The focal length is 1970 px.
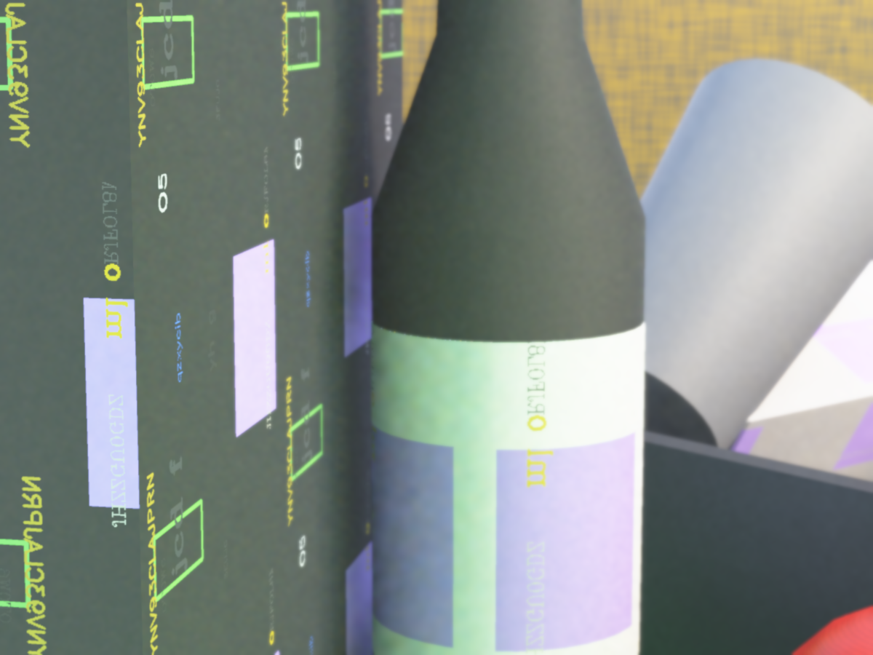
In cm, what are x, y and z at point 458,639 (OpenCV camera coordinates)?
(0.5, 6.6, 41.8)

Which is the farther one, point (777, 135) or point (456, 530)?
point (777, 135)

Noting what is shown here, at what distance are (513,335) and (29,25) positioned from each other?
140mm

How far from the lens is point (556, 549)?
0.414m

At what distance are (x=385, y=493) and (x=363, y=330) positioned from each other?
1.75 inches

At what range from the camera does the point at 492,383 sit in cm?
40.7

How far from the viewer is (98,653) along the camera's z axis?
1.027 feet

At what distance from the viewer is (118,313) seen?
0.303 meters

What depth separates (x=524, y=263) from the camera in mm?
403

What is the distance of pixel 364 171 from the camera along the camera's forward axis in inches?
17.68

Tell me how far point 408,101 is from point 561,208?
0.575 metres

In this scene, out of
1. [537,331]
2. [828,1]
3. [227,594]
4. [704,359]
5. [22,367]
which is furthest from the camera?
[828,1]

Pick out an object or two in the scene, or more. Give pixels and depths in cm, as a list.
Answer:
- cup [750,241]: 56.8 cm

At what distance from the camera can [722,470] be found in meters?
0.478

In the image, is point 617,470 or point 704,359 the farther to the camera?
point 704,359

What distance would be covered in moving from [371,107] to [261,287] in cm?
9.6

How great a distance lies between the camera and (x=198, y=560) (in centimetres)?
33.8

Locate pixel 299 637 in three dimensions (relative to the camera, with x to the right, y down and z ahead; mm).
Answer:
(-28, 64, 406)
